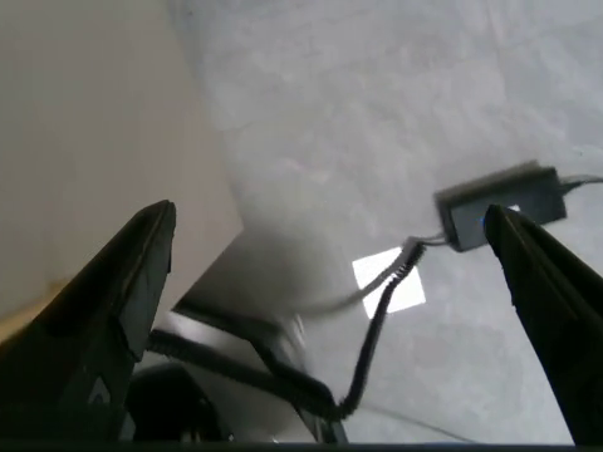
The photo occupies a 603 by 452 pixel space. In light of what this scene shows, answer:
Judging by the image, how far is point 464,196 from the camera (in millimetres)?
736

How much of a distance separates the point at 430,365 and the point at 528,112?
1.703 feet

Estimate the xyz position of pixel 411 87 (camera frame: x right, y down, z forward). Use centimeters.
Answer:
(20.0, -25.1, 73.9)

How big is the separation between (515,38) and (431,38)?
15.5cm

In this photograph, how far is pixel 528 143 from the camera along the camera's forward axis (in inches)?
29.71

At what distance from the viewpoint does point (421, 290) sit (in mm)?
785

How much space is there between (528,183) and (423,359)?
0.385 meters

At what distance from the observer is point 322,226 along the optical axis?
30.19 inches

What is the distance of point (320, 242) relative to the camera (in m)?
0.771

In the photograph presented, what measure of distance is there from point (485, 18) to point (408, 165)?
0.963 feet

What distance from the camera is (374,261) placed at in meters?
0.777

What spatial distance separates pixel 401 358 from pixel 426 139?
426 mm

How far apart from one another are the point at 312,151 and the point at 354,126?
90 millimetres

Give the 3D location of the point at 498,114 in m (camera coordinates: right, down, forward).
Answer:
(0.363, -0.205, 0.749)

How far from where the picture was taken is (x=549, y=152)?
756 millimetres

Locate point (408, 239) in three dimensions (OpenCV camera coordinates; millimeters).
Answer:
(203, 25, 772)

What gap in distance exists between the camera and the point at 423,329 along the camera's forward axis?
2.621 ft

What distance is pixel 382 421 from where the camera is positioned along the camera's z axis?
83.2 centimetres
